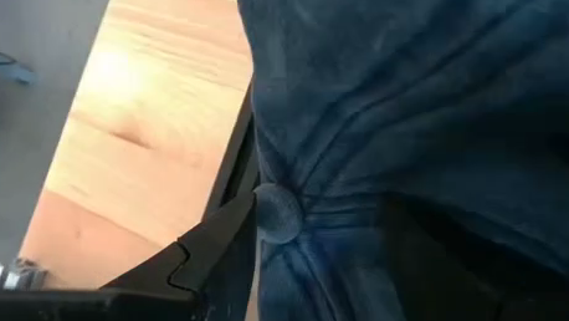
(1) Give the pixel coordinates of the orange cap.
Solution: Not in this picture
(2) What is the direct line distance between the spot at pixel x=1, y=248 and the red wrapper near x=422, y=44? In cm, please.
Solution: No red wrapper in this image
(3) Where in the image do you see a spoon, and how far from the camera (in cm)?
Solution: Not in frame
